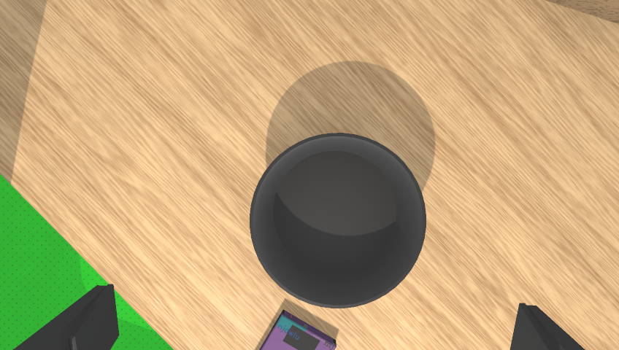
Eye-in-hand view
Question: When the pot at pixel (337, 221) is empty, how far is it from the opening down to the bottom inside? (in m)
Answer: 0.056 metres.

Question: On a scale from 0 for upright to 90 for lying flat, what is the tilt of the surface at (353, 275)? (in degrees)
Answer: 14 deg.

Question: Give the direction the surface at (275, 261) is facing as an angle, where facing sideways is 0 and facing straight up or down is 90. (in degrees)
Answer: 9 deg.

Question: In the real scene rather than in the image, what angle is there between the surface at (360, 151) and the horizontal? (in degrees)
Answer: 77 deg.

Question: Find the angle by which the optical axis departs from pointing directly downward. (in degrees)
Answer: 2 deg.

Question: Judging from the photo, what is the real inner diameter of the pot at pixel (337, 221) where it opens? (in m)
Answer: 0.120 metres.

